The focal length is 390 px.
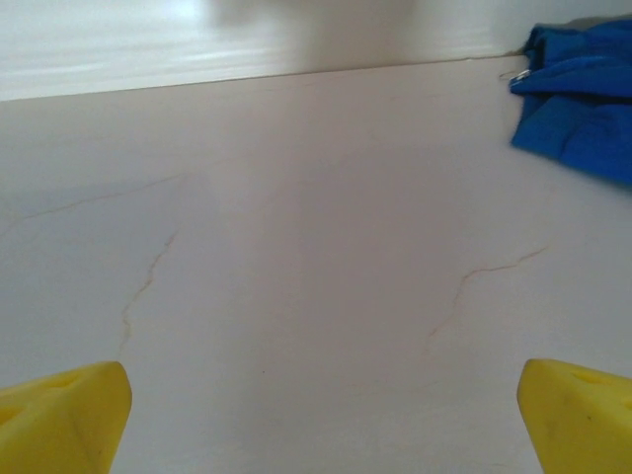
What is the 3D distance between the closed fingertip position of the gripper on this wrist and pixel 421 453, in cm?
13.3

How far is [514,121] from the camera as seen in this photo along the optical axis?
1.232 feet

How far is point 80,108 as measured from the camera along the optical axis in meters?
0.40

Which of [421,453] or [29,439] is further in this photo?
[421,453]

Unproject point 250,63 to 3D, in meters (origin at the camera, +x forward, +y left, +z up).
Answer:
(0.426, 0.073, 0.190)

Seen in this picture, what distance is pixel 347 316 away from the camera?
242 millimetres

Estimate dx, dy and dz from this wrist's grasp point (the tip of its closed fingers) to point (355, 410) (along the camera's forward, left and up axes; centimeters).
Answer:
(11.2, -1.9, -5.7)

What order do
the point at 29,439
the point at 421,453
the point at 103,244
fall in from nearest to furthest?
the point at 29,439
the point at 421,453
the point at 103,244

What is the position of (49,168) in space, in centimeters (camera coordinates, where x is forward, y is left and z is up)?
(33.9, 23.5, 6.0)

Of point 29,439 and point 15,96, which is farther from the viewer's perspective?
point 15,96

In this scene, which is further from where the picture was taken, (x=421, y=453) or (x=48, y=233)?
(x=48, y=233)

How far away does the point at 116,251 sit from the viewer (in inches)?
10.93

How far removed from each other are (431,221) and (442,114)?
5.88 inches

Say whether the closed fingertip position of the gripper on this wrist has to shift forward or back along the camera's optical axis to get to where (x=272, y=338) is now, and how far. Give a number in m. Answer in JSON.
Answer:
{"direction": "forward", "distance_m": 0.139}

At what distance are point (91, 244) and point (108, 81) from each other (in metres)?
0.22

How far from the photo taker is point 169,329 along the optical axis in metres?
0.24

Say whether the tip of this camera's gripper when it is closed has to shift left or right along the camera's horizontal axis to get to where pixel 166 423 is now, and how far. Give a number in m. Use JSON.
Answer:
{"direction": "left", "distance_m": 0.081}

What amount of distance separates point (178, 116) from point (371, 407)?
1.073ft

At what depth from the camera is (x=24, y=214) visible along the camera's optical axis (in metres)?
0.30

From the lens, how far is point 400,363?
0.729 ft

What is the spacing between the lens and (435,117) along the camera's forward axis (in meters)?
0.38

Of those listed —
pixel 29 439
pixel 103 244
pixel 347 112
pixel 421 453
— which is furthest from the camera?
pixel 347 112

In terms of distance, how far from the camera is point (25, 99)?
1.352 ft

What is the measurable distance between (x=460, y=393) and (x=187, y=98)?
1.228 feet

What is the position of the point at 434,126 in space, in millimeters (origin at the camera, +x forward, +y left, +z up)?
(371, -114, 105)

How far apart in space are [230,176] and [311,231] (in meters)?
0.09

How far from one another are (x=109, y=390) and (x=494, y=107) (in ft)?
1.36
